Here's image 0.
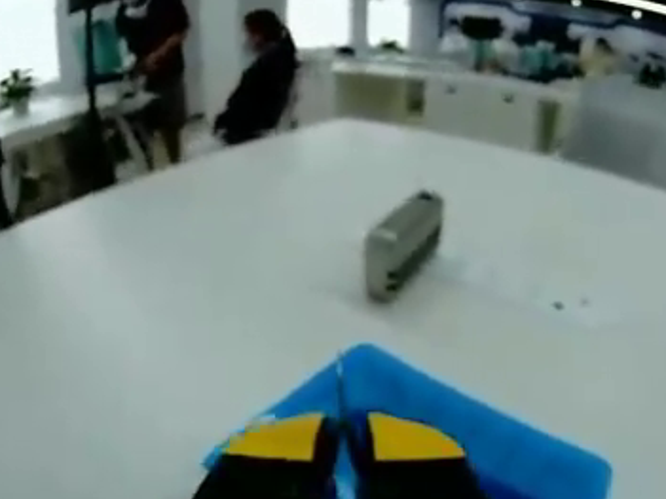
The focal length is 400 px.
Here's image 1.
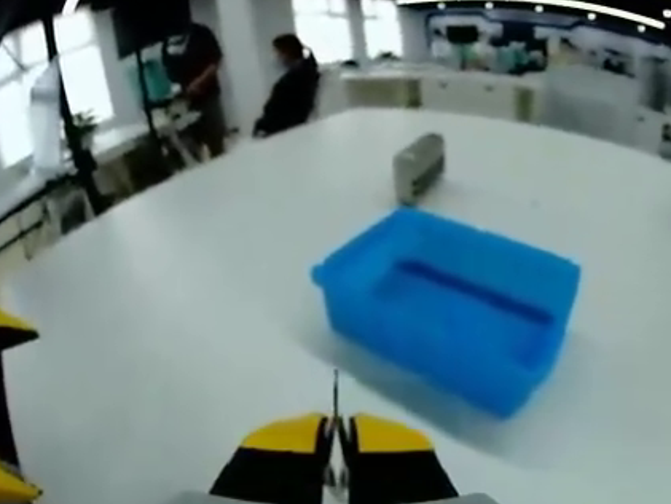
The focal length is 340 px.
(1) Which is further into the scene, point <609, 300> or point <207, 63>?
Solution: Point <207, 63>
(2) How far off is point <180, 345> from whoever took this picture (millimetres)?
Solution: 260 millimetres
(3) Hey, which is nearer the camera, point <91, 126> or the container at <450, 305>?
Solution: The container at <450, 305>
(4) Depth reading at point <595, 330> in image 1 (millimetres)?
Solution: 213 millimetres
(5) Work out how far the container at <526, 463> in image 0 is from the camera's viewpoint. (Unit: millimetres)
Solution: 180 millimetres
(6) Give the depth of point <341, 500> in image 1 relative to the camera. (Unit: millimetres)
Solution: 148 millimetres
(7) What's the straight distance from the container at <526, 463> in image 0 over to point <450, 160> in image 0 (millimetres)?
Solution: 658 millimetres
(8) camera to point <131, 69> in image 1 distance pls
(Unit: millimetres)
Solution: 1368 millimetres
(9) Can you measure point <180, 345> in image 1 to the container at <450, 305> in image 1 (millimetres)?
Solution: 230 millimetres
